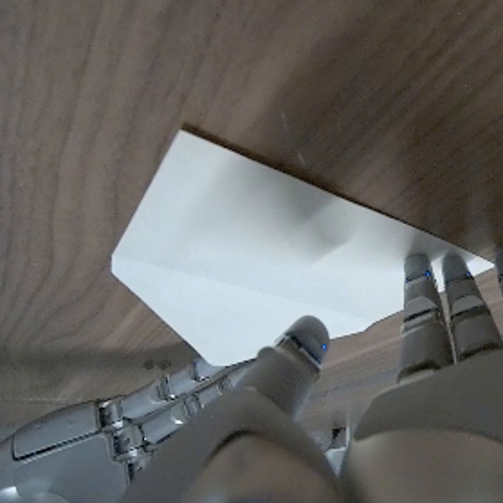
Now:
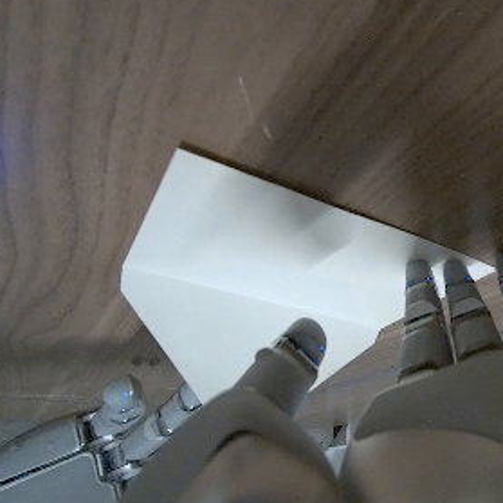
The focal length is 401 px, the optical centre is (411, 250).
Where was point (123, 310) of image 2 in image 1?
[142, 317]
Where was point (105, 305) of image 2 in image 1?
[126, 313]
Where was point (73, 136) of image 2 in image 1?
[124, 161]
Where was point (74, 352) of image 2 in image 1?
[91, 356]
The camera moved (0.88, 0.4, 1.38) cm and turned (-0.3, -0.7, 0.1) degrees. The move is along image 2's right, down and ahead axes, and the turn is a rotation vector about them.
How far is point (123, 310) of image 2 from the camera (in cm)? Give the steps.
Same point in image 1: (142, 317)
Lens distortion: small, but non-square pixels can throw off triangulation
Depth ≈ 24.7 cm
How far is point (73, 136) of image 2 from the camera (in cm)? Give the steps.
Same point in image 1: (124, 161)
Lens distortion: small, but non-square pixels can throw off triangulation
Depth ≈ 12.5 cm
